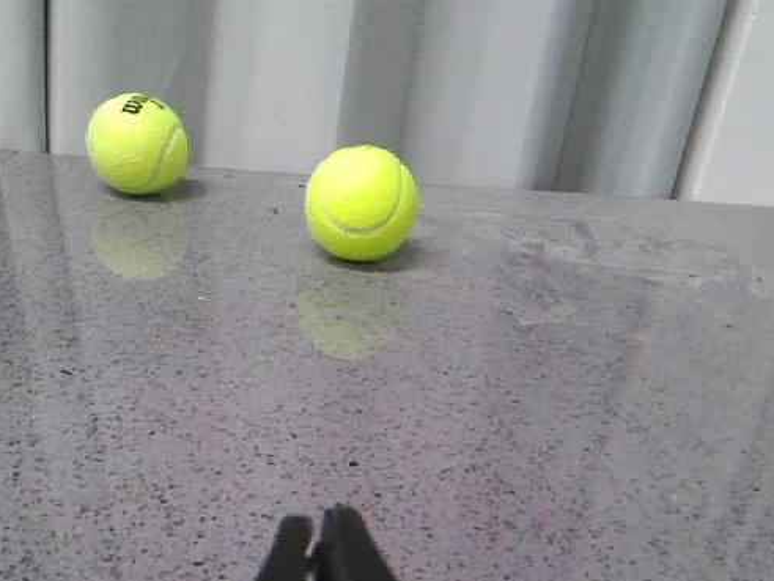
- Width across the Wilson tennis ball at pixel (x=137, y=137), please.
(A) 66 mm (B) 34 mm (C) 18 mm
- (A) 66 mm
